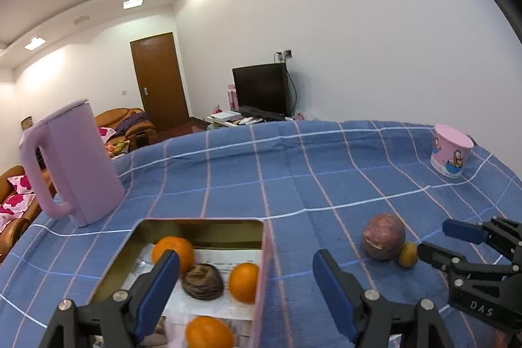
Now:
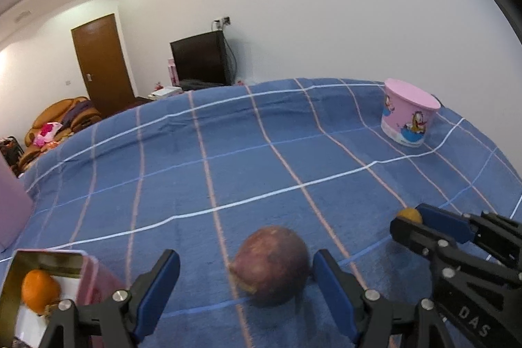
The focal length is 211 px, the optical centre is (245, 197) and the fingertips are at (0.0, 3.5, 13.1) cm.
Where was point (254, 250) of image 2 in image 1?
[381, 224]
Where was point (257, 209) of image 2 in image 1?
[361, 209]
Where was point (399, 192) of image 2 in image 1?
[445, 206]
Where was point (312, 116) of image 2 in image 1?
[384, 151]
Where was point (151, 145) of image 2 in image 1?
[265, 158]
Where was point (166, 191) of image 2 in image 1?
[289, 193]
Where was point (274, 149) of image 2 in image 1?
[361, 173]
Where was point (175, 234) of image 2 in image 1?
[309, 220]
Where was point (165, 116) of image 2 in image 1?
[278, 137]
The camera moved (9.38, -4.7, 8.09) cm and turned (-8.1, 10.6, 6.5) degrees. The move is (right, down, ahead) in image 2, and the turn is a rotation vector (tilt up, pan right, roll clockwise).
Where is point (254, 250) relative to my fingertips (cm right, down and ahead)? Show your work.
Same point in image 1: (381, 224)
Lens distortion: too large to triangulate
Depth by eye ≈ 11.7 cm
Right of the camera = (x - centre x) · depth / focal length = (254 - 245) · 11.7 / 211 = 0.5 cm
Down from the camera = (y - centre y) · depth / focal length = (250 - 197) · 11.7 / 211 = 2.9 cm
Offset = (right, down, depth) - fingertips = (0.5, 2.9, 11.7) - (0.0, 3.5, 13.1) = (0.5, -0.6, -1.4) cm
If I closed now, would that point be between the fingertips? yes
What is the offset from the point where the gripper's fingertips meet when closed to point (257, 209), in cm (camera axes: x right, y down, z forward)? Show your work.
Same point in image 1: (361, 209)
Lens distortion: too large to triangulate
Depth by eye ≈ 19.5 cm
Right of the camera = (x - centre x) · depth / focal length = (257 - 245) · 19.5 / 211 = 1.1 cm
Down from the camera = (y - centre y) · depth / focal length = (209 - 197) · 19.5 / 211 = 1.1 cm
Offset = (right, down, depth) - fingertips = (1.1, 1.1, 19.5) - (0.0, 3.5, 13.1) = (1.1, -2.4, 6.4) cm
If I closed now, would that point be between the fingertips? no
